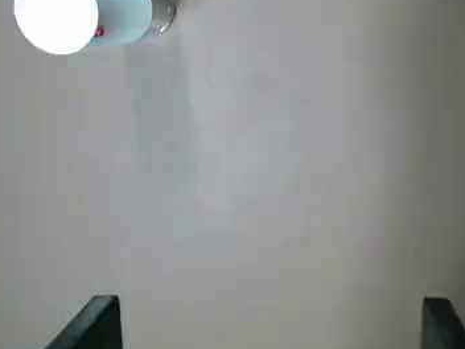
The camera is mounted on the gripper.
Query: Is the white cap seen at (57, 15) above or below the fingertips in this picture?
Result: The white cap seen at (57, 15) appears above the fingertips in the picture.
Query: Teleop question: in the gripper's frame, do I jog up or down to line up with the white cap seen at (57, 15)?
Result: It's up in the gripper's frame.
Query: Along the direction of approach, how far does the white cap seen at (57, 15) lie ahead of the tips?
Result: The white cap seen at (57, 15): 205 mm.
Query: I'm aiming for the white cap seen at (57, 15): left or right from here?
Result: That's left.
